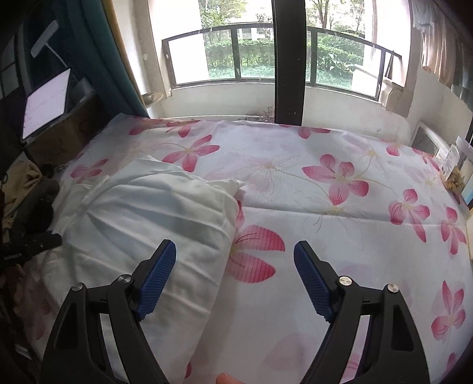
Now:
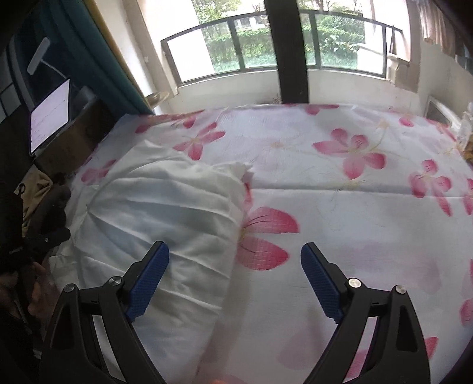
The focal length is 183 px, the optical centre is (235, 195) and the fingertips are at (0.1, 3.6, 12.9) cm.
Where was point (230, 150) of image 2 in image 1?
[224, 165]
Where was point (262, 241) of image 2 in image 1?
[251, 256]
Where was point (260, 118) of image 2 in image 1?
[254, 137]
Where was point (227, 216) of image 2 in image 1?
[221, 230]
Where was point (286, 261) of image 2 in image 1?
[273, 275]
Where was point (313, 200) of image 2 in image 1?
[300, 222]
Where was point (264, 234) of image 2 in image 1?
[252, 251]
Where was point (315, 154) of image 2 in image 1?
[304, 178]
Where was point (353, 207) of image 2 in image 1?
[335, 230]
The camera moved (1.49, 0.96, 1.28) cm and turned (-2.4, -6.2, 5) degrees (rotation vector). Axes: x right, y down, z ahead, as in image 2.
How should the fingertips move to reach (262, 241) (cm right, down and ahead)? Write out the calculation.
Same point in image 1: (251, 256)
Lens distortion: small
Corrected for the turn = (251, 256) rotated by (2.4, 6.2, -5) degrees = (276, 246)
Disparity in x = 276 - 262 = 14 px
Pixels from centre = 276 - 235 = 41 px
Depth = (focal length × move right - pixels from centre × move ahead) / disparity = (183 × 1.49 - 41 × 1.28) / 14 = (272.67 - 52.48) / 14 = 220.19 / 14 = 15.7 cm
Right of the camera = (x - centre x) × depth / focal length = (262 - 235) × 15.7 / 183 = 2.3 cm
Down from the camera = (y - centre y) × depth / focal length = (241 - 195) × 15.7 / 183 = 3.9 cm
Offset = (right, down, depth) - fingertips = (2.3, 3.9, 15.7) - (0.1, 3.6, 12.9) = (2.2, 0.3, 2.8) cm
Between the fingers? no
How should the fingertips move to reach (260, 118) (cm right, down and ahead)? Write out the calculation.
Same point in image 1: (254, 137)
Lens distortion: small
Corrected for the turn = (254, 137) rotated by (2.4, 6.2, -5) degrees = (269, 125)
Disparity in x = 269 - 260 = 9 px, too small to triangulate
Depth by eye ≈ 29.9 cm
Right of the camera ≈ 4.5 cm
Down from the camera ≈ -13.6 cm
Offset = (right, down, depth) - fingertips = (4.5, -13.6, 29.9) - (0.1, 3.6, 12.9) = (4.4, -17.2, 17.0) cm
Between the fingers? no
